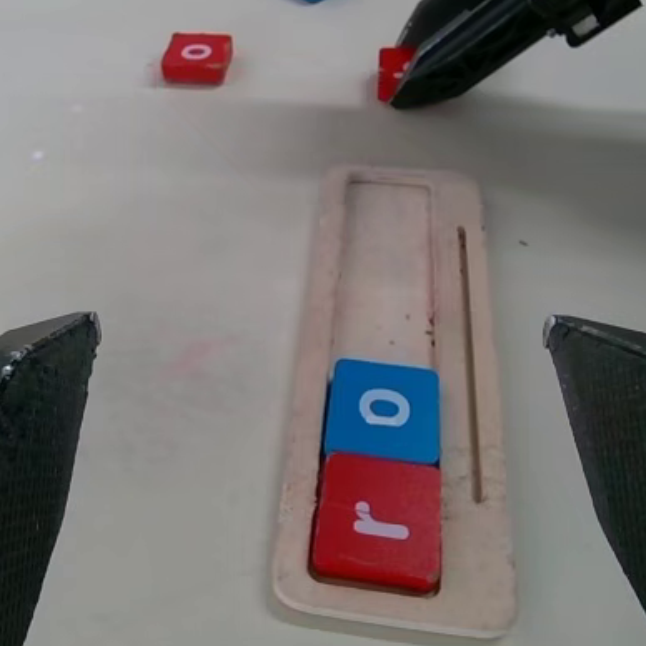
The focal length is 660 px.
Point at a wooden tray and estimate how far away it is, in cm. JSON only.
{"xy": [398, 285], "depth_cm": 22.7}
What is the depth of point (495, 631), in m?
0.156
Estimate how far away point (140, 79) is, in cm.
31.1
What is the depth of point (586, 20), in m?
0.242
